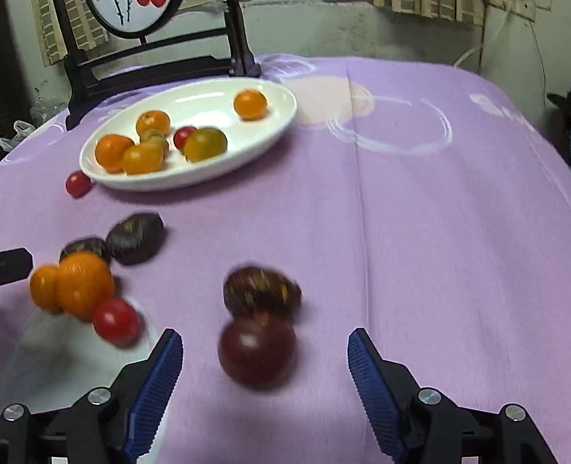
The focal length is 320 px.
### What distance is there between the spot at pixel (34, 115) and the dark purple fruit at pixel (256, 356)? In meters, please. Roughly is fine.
1.71

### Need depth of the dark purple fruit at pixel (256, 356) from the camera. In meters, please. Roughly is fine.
0.13

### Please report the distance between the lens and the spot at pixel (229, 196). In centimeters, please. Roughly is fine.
27

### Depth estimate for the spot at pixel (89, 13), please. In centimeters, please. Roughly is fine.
81

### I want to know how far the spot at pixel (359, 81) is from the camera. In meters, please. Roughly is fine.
0.42

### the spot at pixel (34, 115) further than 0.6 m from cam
yep

